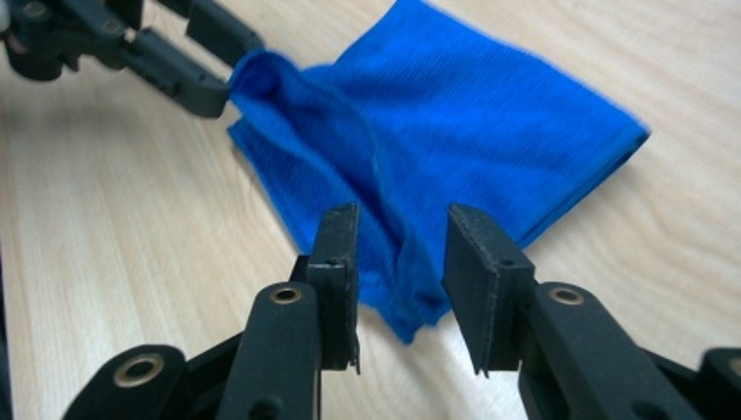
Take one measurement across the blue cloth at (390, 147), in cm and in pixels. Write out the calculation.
Actual size: about 13.7 cm
Endpoints: (291, 232), (509, 46)
Apparent size = sqrt((509 - 291)^2 + (232 - 46)^2) = 287 px
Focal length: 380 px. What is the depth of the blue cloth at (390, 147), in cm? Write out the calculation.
Distance from the camera = focal length * actual size / apparent size = 380 * 13.7 / 287 = 18.1 cm
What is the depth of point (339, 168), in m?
0.177
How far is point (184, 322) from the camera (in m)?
0.158
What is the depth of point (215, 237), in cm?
18.1
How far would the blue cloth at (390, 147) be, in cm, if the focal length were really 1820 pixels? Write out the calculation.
Distance from the camera = focal length * actual size / apparent size = 1820 * 13.7 / 287 = 86.9 cm
